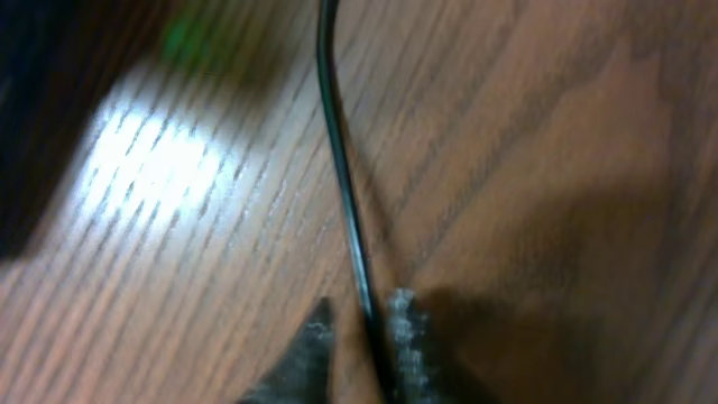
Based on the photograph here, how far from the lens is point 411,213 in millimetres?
114

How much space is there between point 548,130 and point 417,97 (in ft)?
0.141

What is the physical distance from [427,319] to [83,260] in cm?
10.8

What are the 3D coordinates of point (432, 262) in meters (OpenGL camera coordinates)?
(0.024, -0.019, -0.114)

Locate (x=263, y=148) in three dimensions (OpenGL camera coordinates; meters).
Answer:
(-0.029, 0.016, -0.113)

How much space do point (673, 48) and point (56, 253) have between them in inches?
8.08

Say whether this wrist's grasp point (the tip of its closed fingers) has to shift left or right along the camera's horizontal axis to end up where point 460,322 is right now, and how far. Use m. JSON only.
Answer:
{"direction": "right", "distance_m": 0.033}

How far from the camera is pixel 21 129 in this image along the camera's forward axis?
11.2 centimetres

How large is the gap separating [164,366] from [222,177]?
0.200 ft

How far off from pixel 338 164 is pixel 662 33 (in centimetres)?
11.3

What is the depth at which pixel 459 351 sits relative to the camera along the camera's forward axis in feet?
0.372

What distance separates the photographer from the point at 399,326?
11.3 cm

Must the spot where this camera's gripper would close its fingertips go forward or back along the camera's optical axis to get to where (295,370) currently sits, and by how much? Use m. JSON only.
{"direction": "back", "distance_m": 0.030}

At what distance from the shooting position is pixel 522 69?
11.5 cm

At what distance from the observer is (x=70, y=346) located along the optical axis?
0.364 feet

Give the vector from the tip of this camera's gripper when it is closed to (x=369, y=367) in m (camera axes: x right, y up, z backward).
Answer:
(0.005, -0.017, -0.018)

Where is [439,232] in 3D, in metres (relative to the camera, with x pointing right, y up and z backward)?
(0.026, -0.010, -0.114)

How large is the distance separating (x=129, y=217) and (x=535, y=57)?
13.7 centimetres

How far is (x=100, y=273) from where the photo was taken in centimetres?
11.1

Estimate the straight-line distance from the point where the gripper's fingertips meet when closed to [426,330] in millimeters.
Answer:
28

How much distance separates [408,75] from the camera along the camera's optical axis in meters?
0.115

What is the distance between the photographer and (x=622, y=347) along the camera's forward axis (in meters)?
0.115
